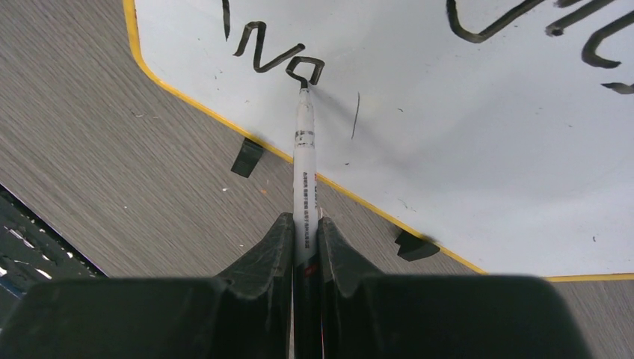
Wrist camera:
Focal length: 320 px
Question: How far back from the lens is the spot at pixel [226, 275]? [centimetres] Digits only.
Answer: 8.0

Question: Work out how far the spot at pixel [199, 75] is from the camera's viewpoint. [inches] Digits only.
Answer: 6.9

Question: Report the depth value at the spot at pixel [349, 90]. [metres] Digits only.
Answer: 0.141

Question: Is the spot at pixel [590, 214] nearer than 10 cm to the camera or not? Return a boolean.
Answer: false

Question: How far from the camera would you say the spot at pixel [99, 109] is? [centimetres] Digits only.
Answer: 22.2

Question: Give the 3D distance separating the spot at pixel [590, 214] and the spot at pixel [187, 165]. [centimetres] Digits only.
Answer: 23.9

